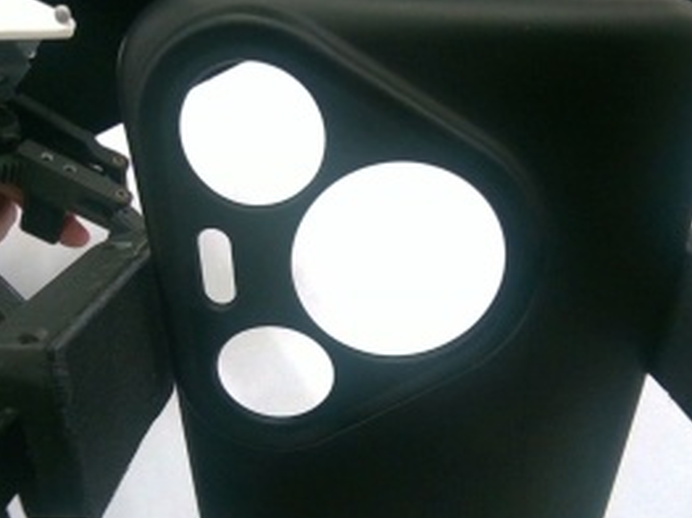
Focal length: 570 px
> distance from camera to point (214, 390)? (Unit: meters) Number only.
0.090
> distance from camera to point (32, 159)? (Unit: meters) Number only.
0.241
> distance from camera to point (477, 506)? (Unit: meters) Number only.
0.094
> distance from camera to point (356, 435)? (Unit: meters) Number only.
0.090
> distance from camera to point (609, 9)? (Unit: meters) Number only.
0.071
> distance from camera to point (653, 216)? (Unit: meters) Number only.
0.078
